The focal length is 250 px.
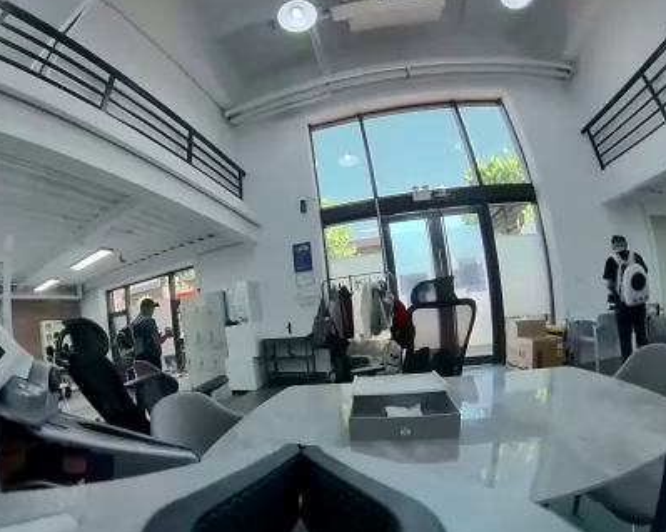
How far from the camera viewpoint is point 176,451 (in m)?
0.11

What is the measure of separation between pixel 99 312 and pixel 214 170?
4.30 metres

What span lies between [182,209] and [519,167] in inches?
194.79

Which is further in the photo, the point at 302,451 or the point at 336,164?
the point at 336,164

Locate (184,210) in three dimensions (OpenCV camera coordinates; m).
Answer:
(-1.642, -0.681, 2.602)

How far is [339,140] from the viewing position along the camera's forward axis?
439.5cm

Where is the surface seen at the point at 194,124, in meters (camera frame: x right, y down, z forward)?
(-1.900, -2.125, 3.217)

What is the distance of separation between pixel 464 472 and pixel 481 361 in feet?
12.65

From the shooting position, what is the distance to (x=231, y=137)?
4249 mm

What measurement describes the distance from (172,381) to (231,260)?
2963 mm

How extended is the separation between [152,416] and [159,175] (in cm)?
237.5

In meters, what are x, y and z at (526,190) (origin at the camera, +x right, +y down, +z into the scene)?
(3.079, -1.321, 3.626)

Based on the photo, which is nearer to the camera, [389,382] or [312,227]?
[389,382]

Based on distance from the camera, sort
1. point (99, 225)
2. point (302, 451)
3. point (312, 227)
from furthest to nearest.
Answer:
1. point (312, 227)
2. point (99, 225)
3. point (302, 451)

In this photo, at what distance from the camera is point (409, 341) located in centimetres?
152.9

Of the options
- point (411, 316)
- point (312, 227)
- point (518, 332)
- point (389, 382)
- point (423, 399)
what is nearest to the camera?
point (423, 399)

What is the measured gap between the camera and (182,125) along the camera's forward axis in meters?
2.81

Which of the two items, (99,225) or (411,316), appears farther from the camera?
(99,225)

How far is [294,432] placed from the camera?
0.50 meters

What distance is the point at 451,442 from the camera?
400 millimetres

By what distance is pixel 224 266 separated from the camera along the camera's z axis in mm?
4053

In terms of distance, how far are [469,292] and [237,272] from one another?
3.67 meters

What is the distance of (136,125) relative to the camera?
2.13 m
